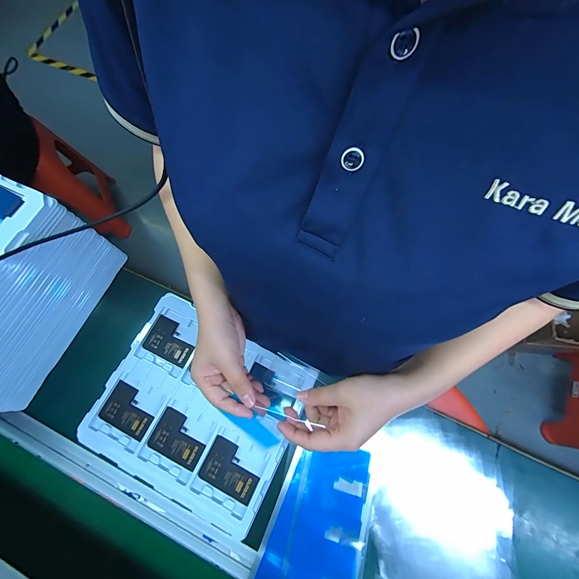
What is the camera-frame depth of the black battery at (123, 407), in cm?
51.2
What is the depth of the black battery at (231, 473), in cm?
47.8
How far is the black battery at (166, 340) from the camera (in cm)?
55.0
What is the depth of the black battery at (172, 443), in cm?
49.5
